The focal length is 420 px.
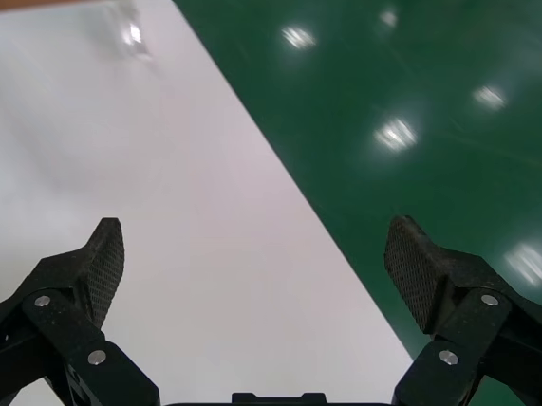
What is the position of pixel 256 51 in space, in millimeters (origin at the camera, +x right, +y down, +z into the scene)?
(-72, -718, 1975)

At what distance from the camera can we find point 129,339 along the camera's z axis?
48.6 centimetres

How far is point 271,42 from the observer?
202.7cm

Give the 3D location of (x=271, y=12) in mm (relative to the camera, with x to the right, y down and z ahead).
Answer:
(0, -985, 2160)

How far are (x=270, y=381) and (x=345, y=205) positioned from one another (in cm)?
111.2

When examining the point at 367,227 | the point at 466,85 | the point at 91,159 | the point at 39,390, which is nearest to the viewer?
the point at 39,390

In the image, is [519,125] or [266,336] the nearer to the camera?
[266,336]

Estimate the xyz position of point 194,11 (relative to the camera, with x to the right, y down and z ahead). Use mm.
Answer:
(-398, -983, 2106)

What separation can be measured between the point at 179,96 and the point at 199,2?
5.595 ft

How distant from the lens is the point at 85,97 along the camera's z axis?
0.67 meters

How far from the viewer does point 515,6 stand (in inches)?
94.26

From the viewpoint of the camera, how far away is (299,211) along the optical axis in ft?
2.02

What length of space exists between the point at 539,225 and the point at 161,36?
58.79 inches

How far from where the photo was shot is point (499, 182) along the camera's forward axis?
66.48 inches

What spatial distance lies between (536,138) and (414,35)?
0.77m

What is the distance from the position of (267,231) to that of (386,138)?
1.30 metres

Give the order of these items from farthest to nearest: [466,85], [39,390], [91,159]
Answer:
[466,85], [91,159], [39,390]

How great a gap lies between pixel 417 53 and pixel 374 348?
74.59 inches

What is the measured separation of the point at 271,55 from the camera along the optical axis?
6.451 ft

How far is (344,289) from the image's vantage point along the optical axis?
556 millimetres

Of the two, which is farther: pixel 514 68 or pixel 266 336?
pixel 514 68

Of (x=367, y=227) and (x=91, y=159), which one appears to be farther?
(x=367, y=227)

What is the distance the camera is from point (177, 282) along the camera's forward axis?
0.53 metres
